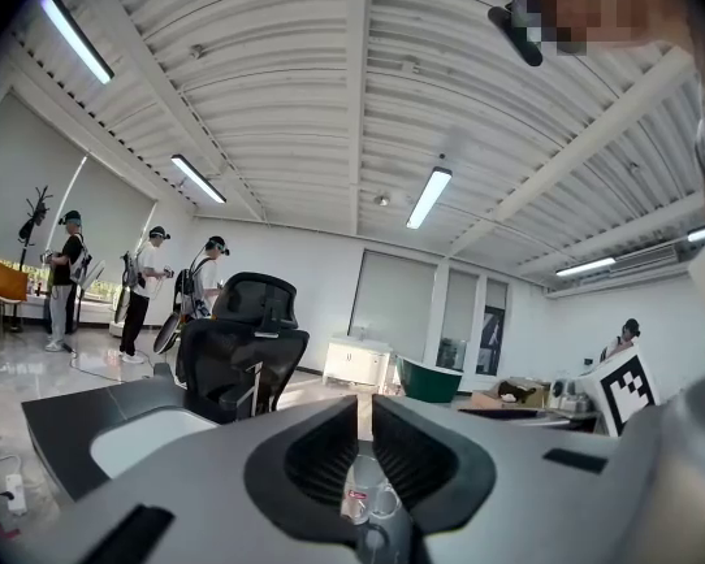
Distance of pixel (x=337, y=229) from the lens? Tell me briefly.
Maybe 3.83 m.
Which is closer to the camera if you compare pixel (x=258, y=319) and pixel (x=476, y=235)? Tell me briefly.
Pixel (x=258, y=319).
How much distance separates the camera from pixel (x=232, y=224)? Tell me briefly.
About 3.92 m from the camera.
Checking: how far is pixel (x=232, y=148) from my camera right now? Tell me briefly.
Depth: 2.17 m.
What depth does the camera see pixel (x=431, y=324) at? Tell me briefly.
3.72 m.
